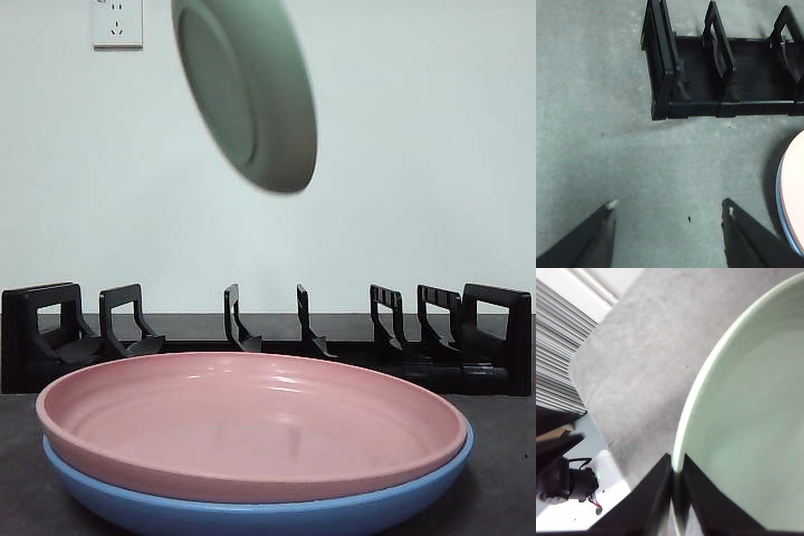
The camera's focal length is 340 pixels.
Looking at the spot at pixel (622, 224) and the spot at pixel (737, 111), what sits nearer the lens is the spot at pixel (622, 224).
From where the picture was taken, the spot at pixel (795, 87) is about 0.41 metres away.
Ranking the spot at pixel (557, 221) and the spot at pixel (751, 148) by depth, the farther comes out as the spot at pixel (751, 148).
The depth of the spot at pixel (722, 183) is 0.35 metres.
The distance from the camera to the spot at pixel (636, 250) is 0.30 metres.
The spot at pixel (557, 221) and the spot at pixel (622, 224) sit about 0.06 metres from each other.
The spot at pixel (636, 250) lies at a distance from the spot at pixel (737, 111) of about 0.19 metres.
